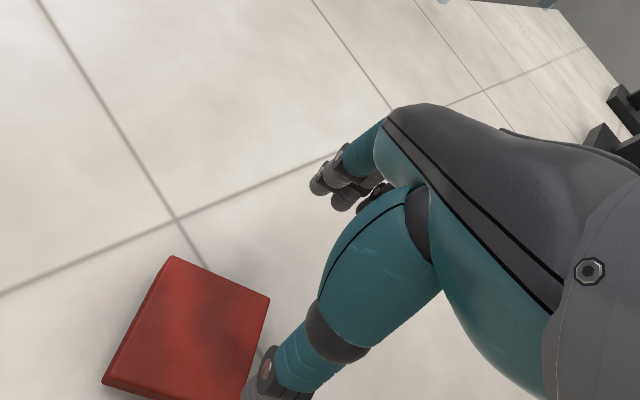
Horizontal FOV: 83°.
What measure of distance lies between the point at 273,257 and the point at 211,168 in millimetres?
77

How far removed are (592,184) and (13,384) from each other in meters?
0.22

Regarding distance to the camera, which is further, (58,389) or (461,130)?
(58,389)

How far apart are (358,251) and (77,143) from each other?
0.20m

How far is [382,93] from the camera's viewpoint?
444 millimetres

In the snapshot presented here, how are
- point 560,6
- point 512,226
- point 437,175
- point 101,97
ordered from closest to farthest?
1. point 512,226
2. point 437,175
3. point 101,97
4. point 560,6

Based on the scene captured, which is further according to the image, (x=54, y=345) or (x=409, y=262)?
(x=54, y=345)

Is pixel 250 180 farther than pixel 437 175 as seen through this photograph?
Yes

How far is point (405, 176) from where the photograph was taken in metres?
0.10

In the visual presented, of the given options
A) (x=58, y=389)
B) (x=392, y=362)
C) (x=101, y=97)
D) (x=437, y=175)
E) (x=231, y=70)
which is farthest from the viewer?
(x=231, y=70)

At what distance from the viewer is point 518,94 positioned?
750 mm

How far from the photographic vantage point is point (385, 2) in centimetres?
58.5

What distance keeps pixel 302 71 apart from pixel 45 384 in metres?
0.32

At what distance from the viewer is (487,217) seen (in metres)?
0.07

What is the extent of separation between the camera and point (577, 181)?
0.200ft

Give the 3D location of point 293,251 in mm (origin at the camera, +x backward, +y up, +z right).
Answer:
(-265, -38, -19)

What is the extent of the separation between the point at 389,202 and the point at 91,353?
0.17 m

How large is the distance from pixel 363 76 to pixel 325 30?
0.237 feet

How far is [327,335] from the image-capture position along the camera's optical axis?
10.6 centimetres

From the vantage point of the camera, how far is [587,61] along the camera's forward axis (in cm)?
148.1

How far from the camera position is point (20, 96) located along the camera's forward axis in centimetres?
21.1

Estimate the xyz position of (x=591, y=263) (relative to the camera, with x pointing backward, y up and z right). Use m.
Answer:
(-0.048, -0.008, 0.036)

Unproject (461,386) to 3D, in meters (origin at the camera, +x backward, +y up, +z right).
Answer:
(-0.294, -0.150, 0.114)
